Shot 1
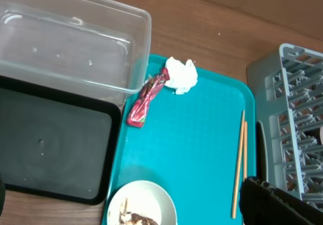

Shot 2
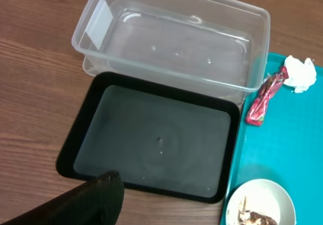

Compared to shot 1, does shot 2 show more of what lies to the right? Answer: no
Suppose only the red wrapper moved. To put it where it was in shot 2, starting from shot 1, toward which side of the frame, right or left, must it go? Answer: right
